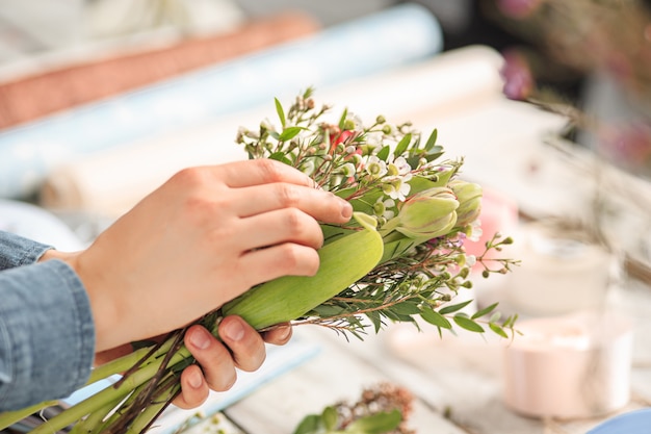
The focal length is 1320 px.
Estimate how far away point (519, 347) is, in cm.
84.2
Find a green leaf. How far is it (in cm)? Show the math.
Position in the image: (317, 285)
Edges: (226, 314), (380, 239)
Span in pixels = sqrt((380 - 226)^2 + (314 - 239)^2) = 171 px
True span ≈ 8.6 cm
Depth = focal length * true span / span in pixels = 1320 * 8.6 / 171 = 66.4 cm
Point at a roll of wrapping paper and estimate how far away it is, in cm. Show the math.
Position in the image: (217, 136)
Edges: (43, 196), (498, 61)
Span in pixels = sqrt((498 - 43)^2 + (196 - 61)^2) = 475 px
True span ≈ 50.0 cm
Depth = focal length * true span / span in pixels = 1320 * 50.0 / 475 = 138.9 cm
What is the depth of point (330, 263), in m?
0.653
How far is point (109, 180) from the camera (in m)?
1.279
